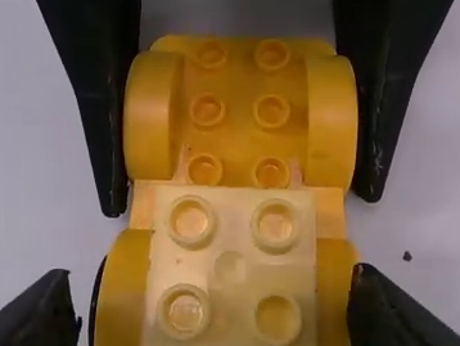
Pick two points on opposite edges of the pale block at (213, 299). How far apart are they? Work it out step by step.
True size ≈ 3.4 cm
Endpoints: (147, 299), (315, 299)
Apparent size = 315 − 147 = 168 px
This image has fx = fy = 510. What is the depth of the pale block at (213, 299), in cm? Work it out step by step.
Distance = focal length × true size / apparent size = 510 × 3.4 / 168 = 10.3 cm
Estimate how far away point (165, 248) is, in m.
0.108
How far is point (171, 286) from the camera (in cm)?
10.3
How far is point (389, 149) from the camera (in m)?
0.123
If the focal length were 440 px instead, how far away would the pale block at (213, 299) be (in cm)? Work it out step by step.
Distance = focal length × true size / apparent size = 440 × 3.4 / 168 = 8.9 cm
